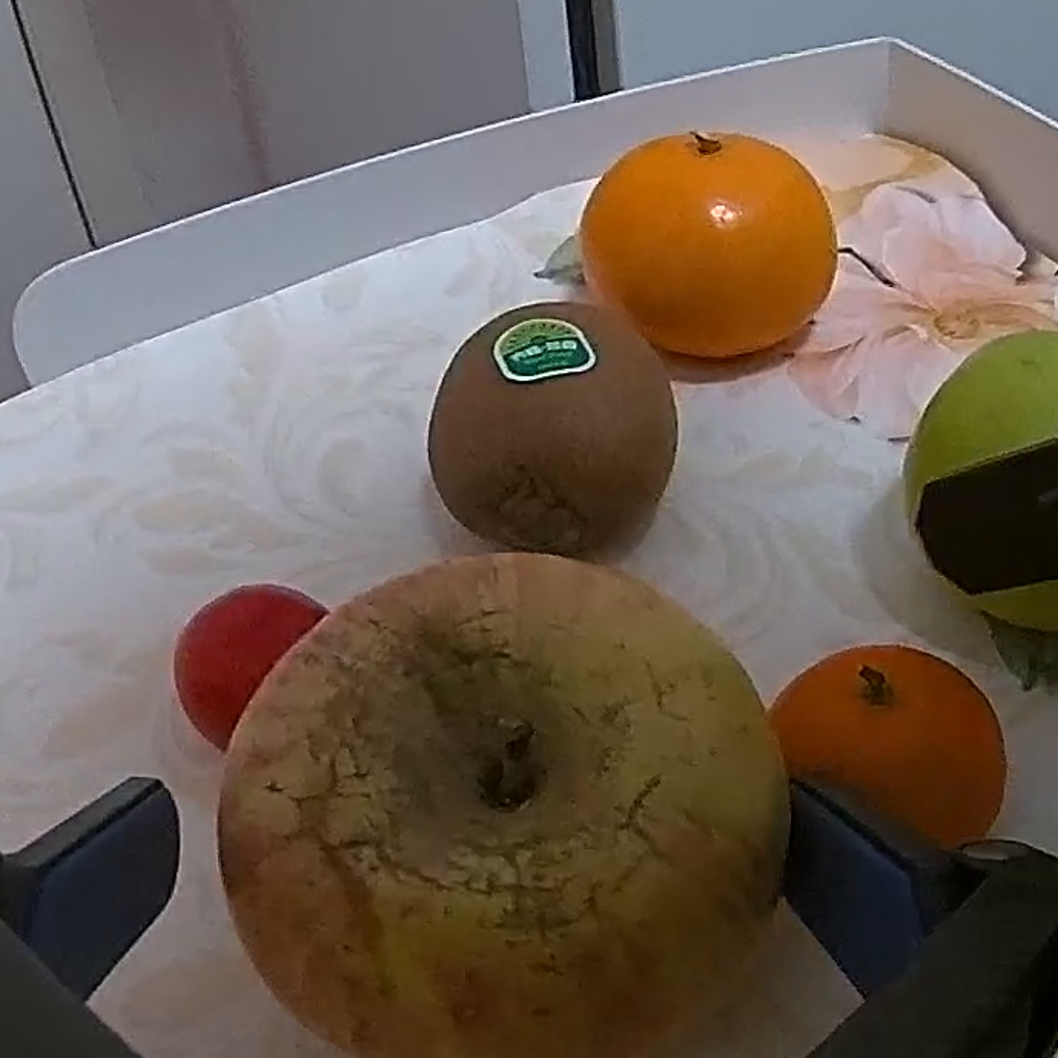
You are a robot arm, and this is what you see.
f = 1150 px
Looking at the orange at column 708, row 244, how wide is it? Answer in cm. Roughly is fine.
6 cm
the depth at the apple at column 504, row 805? Answer in cm. Roughly is fine.
12 cm
How far away does the orange at column 708, row 244 sit from the point where this was shot? Answer in cm. Roughly is fine.
25 cm
